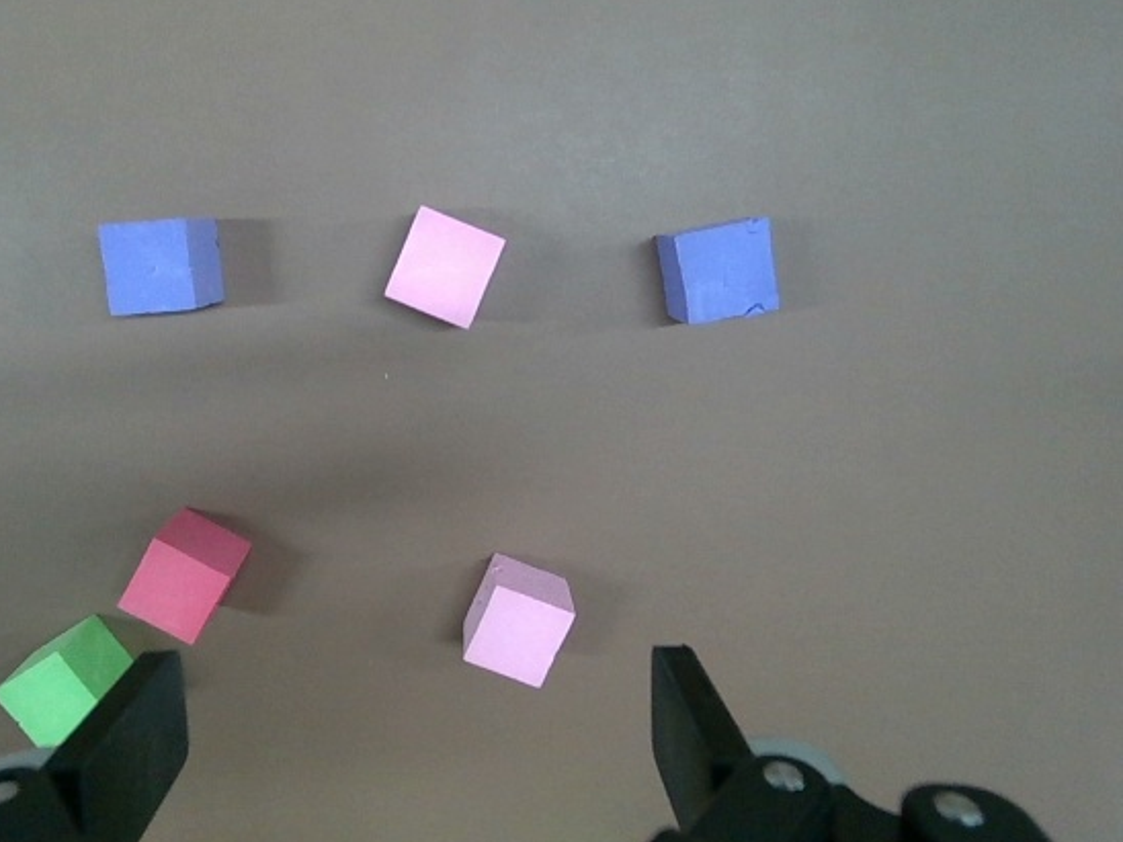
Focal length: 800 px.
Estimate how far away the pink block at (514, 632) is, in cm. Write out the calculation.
Real size ≈ 7.7 cm
Endpoints: (498, 673), (539, 570)
Size in pixels = √((539 - 498)² + (673 - 570)²) = 111 px
Distance from the camera = focal length · real size / size in pixels = 800 · 7.7 / 111 = 55.5 cm
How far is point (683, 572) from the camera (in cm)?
60.2
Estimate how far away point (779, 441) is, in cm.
58.4
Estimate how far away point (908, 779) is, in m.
0.63
